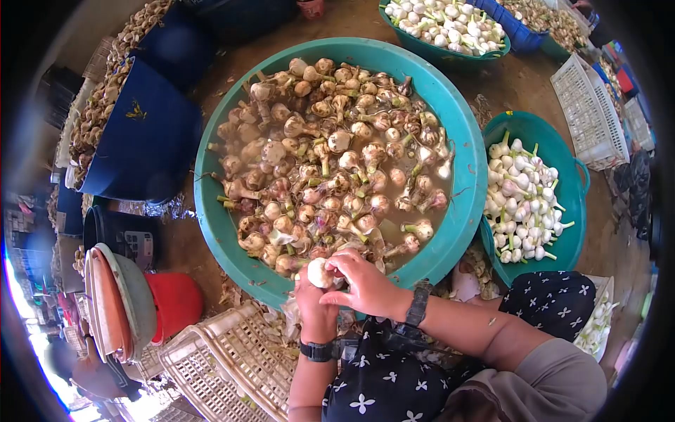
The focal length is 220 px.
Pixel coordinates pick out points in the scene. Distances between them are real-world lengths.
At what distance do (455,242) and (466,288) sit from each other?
0.21 m

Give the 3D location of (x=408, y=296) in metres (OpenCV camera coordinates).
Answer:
(0.112, 0.126, 0.297)

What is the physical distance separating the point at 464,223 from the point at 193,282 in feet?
2.99

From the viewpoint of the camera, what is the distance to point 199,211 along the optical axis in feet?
1.62

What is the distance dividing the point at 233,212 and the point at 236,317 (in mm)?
310

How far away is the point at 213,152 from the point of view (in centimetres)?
54.8

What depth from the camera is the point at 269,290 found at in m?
0.46

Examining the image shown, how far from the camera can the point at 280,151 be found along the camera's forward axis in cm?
50.4

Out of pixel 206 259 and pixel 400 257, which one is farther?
pixel 206 259

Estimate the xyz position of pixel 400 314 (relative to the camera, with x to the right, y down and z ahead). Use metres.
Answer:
(0.098, 0.148, 0.283)

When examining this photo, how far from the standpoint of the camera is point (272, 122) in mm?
524

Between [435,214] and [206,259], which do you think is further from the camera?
[206,259]

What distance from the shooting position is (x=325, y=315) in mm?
324

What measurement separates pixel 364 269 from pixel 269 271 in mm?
304

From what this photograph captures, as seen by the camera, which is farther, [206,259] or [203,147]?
[206,259]

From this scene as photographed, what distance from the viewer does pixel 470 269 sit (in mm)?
516

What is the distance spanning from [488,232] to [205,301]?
3.164 ft

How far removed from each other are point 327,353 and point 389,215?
338mm

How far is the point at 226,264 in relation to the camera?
0.46m

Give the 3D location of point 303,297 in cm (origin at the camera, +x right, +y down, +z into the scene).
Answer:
(-5.0, 14.0, 33.7)

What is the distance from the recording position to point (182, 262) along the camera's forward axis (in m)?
0.75
